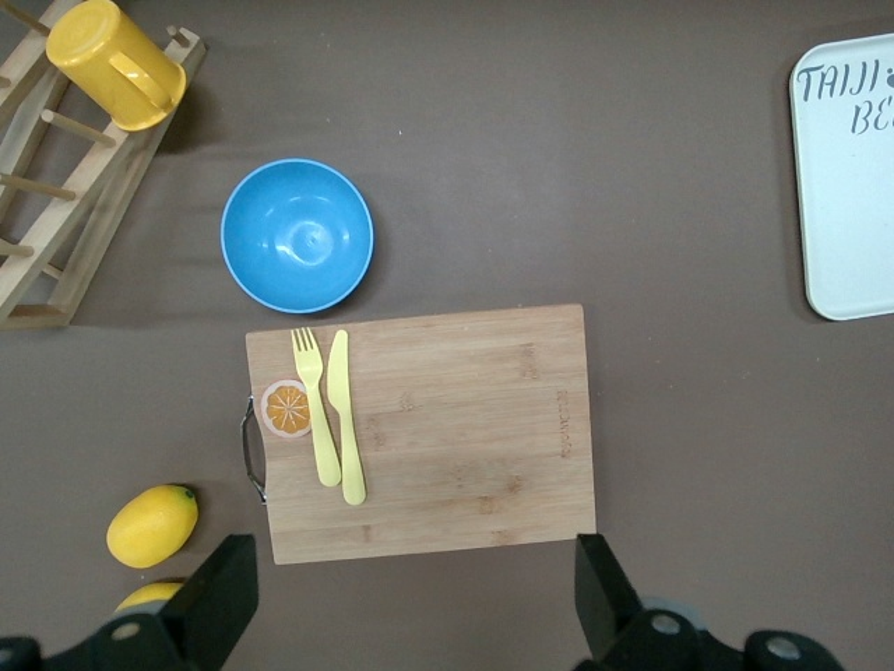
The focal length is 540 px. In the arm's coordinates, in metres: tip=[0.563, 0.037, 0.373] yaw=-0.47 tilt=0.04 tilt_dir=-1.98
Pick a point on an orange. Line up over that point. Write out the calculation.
Orange: pixel (284, 401)
Where the gripper would land: (440, 358)
Offset right in the picture ~ -0.153 m
Offset up in the picture ~ -0.039 m
Picture right, in the arm's axes = (cos(yaw), sin(yaw)) = (cos(-0.47), sin(-0.47)) = (0.892, -0.453)
Picture up, in the arm's axes = (-sin(yaw), cos(yaw)) = (0.453, 0.892)
Move = offset right * picture right + offset up * picture up = -0.153 * (0.892, -0.453) + (-0.039) * (0.453, 0.892) = (-0.154, 0.035) m
Goal = tip + move = (0.563, 0.037) + (-0.154, 0.035) = (0.409, 0.072) m
Distance to move = sqrt((-0.154)**2 + 0.035**2) = 0.158 m
Lined up before moving (within 0.02 m)? 0.158 >= 0.02, so no
